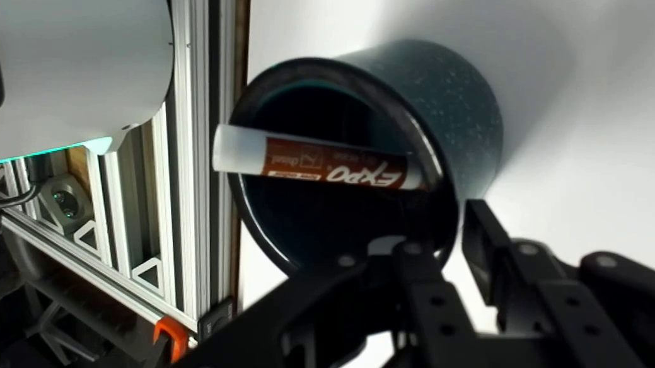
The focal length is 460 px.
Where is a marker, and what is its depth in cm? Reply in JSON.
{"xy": [320, 154], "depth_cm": 18.9}
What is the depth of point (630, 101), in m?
0.199
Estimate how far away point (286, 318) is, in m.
0.098
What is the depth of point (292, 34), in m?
0.268
